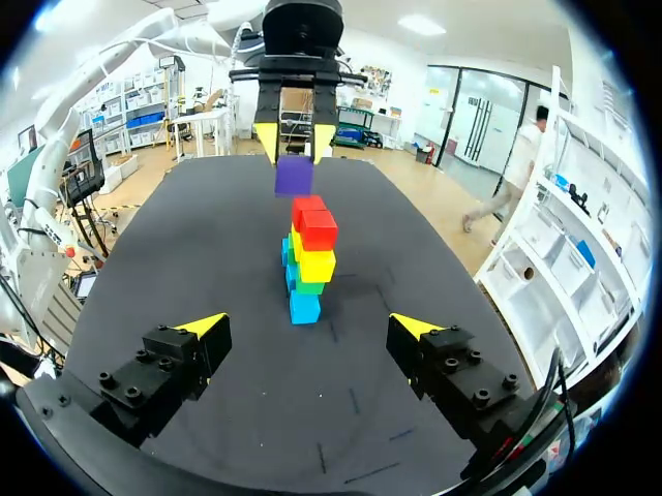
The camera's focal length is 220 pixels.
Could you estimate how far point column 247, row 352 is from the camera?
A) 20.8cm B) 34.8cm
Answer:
A) 20.8cm
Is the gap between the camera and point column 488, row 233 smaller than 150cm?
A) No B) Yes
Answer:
A) No
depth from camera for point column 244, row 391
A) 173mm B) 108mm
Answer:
A) 173mm
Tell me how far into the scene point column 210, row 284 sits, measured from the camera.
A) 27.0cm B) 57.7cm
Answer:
A) 27.0cm
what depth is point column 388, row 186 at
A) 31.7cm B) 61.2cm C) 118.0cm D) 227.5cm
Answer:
B) 61.2cm
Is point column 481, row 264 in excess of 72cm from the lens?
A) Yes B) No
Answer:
A) Yes
